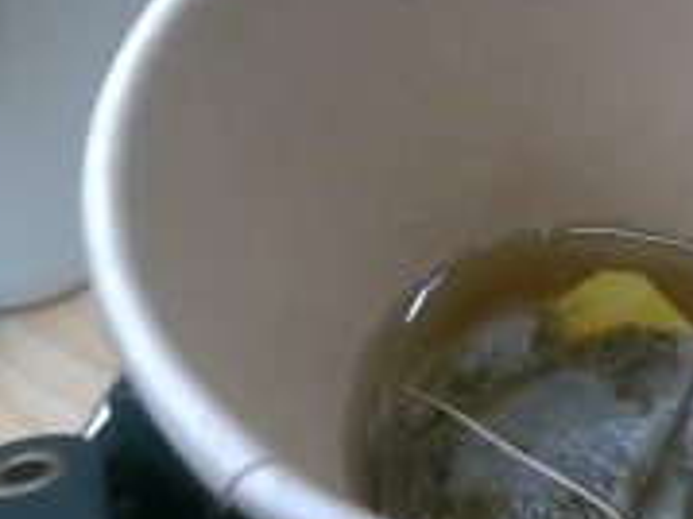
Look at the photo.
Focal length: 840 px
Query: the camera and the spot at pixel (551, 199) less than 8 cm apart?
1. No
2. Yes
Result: 1
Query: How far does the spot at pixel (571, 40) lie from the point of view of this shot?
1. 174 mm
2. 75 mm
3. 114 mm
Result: 3
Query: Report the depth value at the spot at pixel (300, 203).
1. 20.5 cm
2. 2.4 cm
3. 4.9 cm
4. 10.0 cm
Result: 4
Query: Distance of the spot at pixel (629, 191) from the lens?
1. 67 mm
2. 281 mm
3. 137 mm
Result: 3
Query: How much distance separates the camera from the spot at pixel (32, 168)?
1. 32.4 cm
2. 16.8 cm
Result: 1
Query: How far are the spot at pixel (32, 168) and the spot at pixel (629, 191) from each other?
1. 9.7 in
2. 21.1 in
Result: 1
